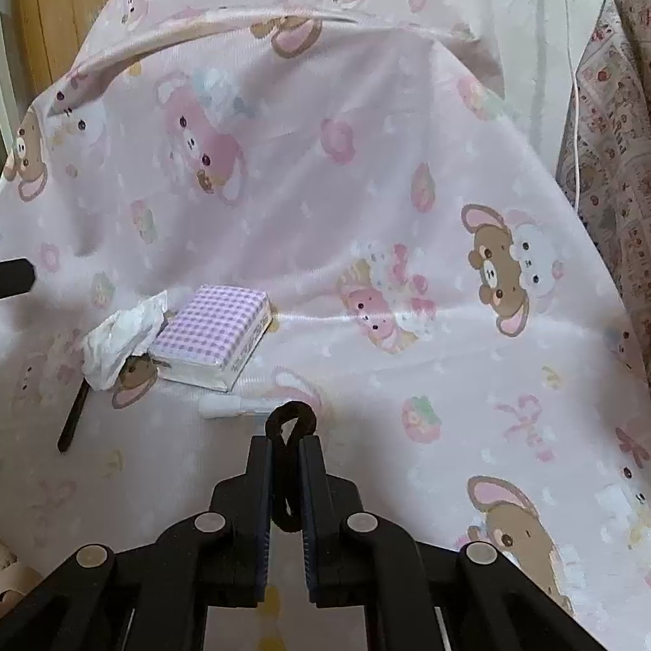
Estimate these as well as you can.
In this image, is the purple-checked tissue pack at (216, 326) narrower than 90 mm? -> Yes.
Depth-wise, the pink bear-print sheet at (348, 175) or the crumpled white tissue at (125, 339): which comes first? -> That's the pink bear-print sheet.
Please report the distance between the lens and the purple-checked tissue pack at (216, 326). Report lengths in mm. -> About 232 mm.
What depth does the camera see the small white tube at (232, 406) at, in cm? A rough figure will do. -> Roughly 21 cm from the viewpoint.
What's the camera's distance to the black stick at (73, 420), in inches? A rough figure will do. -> I'd estimate 9 in.
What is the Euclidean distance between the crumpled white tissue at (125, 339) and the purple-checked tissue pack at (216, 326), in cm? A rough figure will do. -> Around 7 cm.
